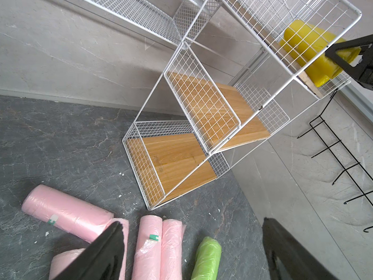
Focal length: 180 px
The pink group near column 150, row 254: lateral and vertical shift needed to align the TCP?
=> Left by 0.084 m, down by 0.256 m.
how far ahead of the gripper tips is the pink group near column 150, row 254 along its axis
=> 0.139 m.
